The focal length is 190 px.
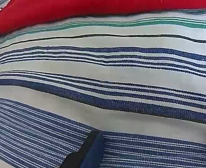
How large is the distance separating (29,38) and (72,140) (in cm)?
13.8

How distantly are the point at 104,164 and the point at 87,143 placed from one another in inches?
0.65

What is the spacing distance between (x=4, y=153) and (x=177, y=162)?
0.117 m

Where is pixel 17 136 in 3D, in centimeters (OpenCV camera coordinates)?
(-6.5, 3.7, 12.8)

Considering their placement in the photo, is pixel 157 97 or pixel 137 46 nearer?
pixel 157 97

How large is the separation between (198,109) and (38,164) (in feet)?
0.332

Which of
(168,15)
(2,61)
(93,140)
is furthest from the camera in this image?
(2,61)

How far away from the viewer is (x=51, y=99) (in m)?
0.137

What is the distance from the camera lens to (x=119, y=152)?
0.323 ft

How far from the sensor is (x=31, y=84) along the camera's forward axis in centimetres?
15.2

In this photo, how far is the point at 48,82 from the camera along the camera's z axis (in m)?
0.146

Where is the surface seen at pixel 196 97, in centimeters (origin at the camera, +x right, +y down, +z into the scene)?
(5.1, 0.8, 9.7)

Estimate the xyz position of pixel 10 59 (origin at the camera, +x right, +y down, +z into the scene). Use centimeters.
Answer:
(-10.3, -2.5, 19.2)

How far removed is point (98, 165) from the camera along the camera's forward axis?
97mm

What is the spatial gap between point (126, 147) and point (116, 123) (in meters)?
0.016

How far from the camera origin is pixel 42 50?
0.173 m

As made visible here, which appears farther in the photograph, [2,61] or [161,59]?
[2,61]

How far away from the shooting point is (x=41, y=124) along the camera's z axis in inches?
5.00

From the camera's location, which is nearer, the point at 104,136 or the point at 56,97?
the point at 104,136

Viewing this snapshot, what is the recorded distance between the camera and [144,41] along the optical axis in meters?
0.134

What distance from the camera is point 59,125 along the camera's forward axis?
0.123 meters

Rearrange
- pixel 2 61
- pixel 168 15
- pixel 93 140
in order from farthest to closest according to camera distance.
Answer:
pixel 2 61
pixel 168 15
pixel 93 140
